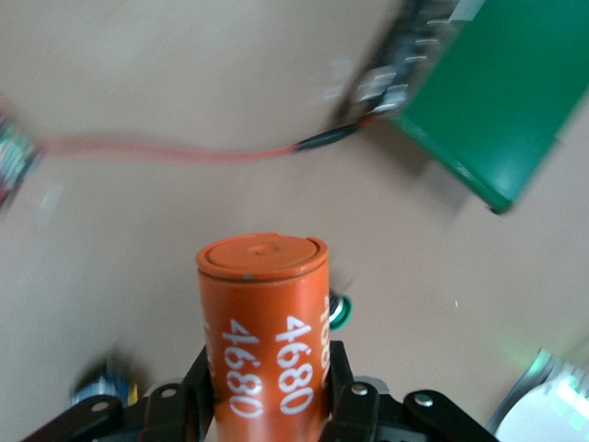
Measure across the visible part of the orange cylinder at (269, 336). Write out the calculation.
Real size ≈ 4.2 cm
Opposite edges: (206, 338), (329, 336)
Apparent size = √((329 - 206)² + (338 - 336)²) = 123 px
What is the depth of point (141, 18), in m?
0.244
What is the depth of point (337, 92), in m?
0.304
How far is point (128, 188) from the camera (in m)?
0.275
